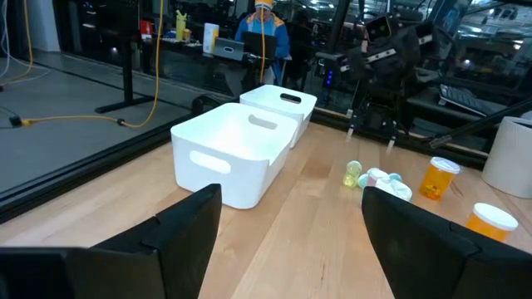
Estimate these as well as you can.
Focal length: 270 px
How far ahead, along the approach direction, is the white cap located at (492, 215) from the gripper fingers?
0.191 m
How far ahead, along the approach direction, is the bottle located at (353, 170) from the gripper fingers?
0.349 m
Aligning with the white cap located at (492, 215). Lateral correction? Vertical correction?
0.269 m to the right / 0.133 m down
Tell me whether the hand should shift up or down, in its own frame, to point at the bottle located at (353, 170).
down
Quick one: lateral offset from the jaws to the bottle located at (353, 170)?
0.142 m to the right
